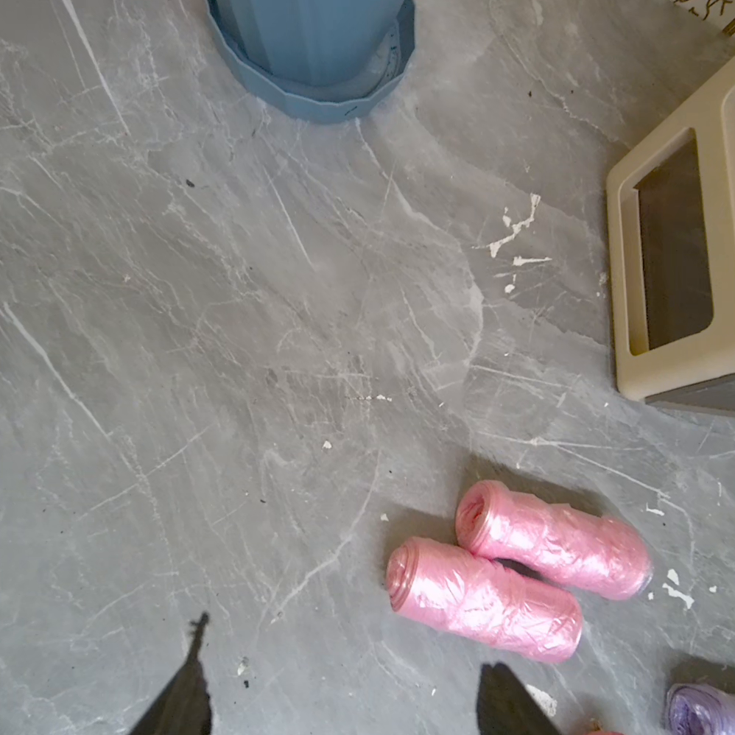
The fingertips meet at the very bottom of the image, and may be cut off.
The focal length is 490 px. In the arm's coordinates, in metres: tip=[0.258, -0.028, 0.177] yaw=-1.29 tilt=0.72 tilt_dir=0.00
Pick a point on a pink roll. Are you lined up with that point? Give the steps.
Pink roll: at (448, 588)
Spot straight below the gripper: (262, 590)
Gap right in the picture ≈ 0.088 m
Gap up in the picture ≈ 0.002 m
Picture right, in the arm's axes = (cos(yaw), sin(yaw)) = (cos(-1.29), sin(-1.29)) = (0.277, -0.961)
Picture up, in the arm's axes = (-sin(yaw), cos(yaw)) = (0.961, 0.277)
Move = gap right × picture right + gap up × picture up = 0.088 × (0.277, -0.961) + 0.002 × (0.961, 0.277) = (0.026, -0.084) m
Goal = tip + move = (0.258, -0.028) + (0.026, -0.084) = (0.284, -0.112) m
Distance to move = √(0.026² + (-0.084)²) = 0.088 m
Lined up (within 0.02 m)? 0.088 ≥ 0.02, so no
